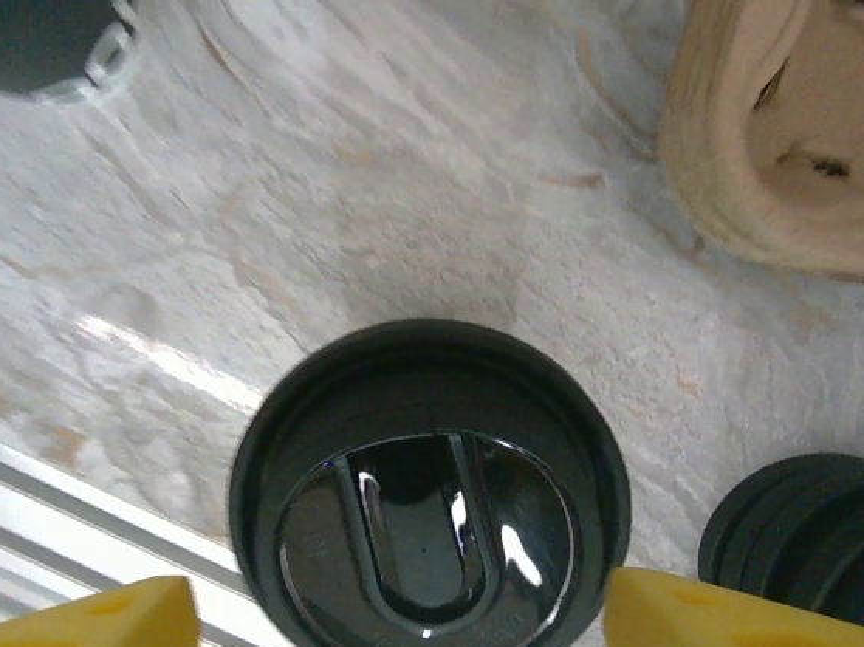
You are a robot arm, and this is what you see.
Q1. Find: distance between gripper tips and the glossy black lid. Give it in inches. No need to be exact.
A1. roughly 1 inch

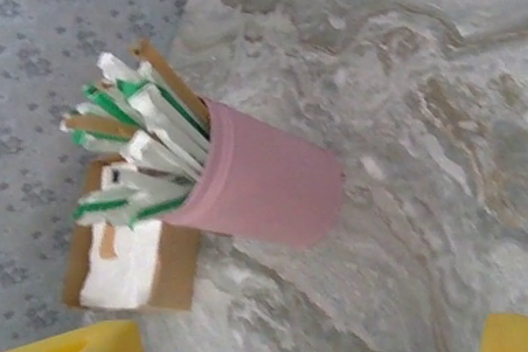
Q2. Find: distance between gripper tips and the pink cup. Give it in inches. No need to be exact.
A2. roughly 14 inches

